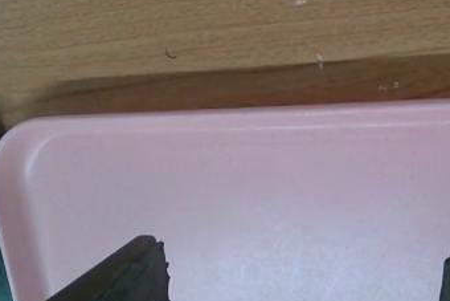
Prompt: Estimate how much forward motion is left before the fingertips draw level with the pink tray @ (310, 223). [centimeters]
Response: 6.9

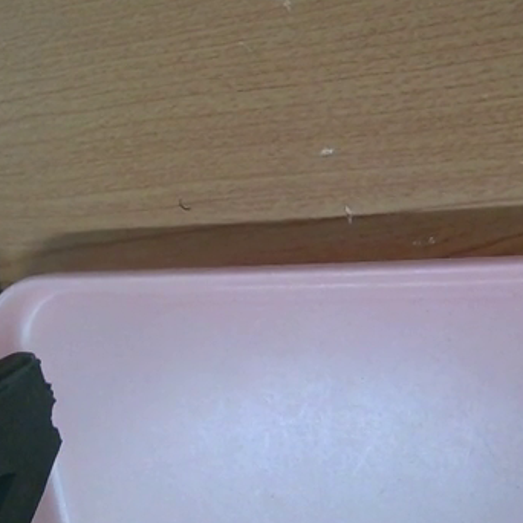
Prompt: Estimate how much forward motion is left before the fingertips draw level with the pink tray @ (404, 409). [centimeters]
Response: 6.6

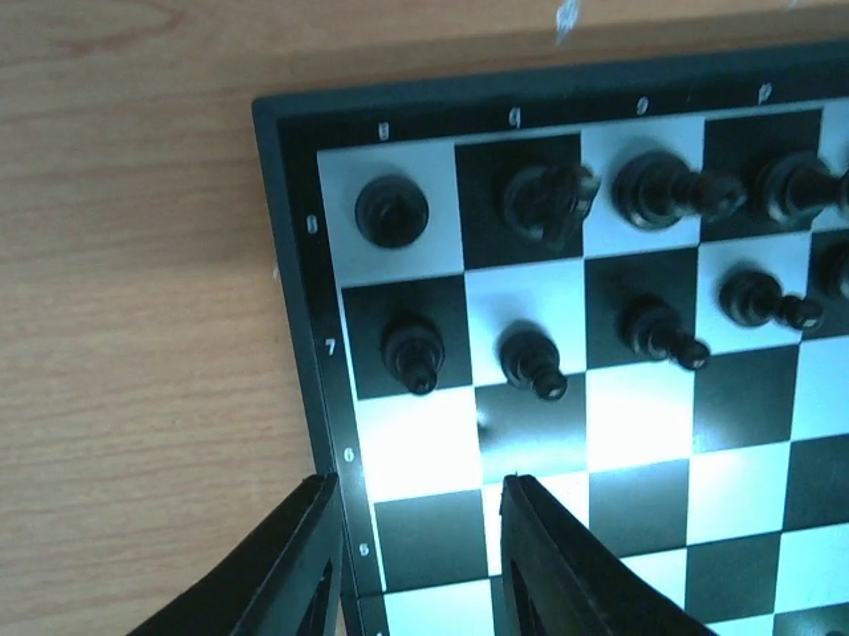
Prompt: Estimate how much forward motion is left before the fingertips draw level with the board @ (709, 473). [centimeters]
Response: 5.0

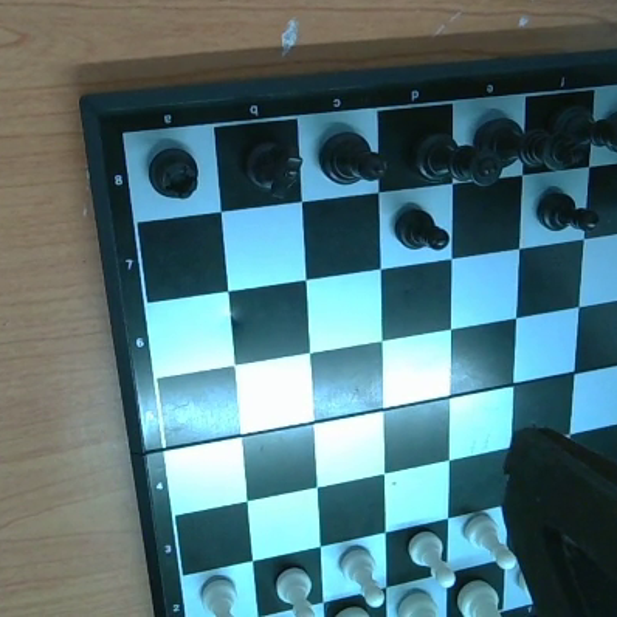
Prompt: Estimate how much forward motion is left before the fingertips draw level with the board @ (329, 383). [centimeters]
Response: 13.5

